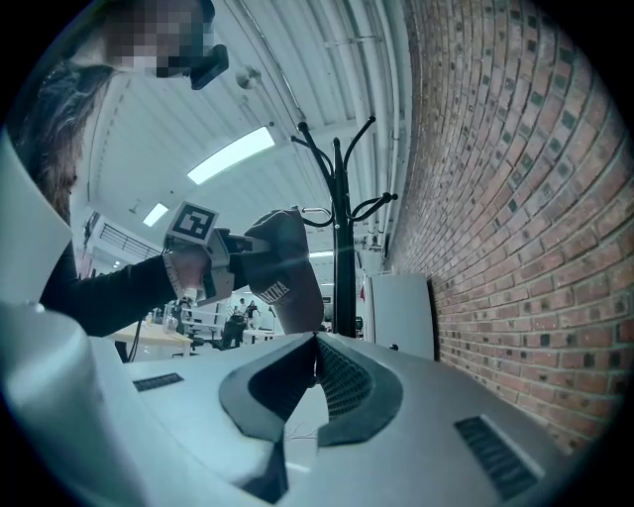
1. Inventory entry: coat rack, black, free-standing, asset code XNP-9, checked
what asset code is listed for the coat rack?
XNP-9
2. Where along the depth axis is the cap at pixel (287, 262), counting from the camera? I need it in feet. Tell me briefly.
1.0 feet.
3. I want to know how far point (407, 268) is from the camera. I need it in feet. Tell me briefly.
Looks like 6.2 feet.
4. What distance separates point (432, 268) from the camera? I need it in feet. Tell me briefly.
Maybe 3.7 feet.
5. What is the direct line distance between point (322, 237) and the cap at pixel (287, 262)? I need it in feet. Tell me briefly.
9.6 feet or so.
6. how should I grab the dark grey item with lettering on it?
Pinch it lightly by an edge, away from the other gripper already holding it.
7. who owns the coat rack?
Can't tell from the photo, nothing visible says who owns the rack.
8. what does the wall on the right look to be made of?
reddish brick with mortar
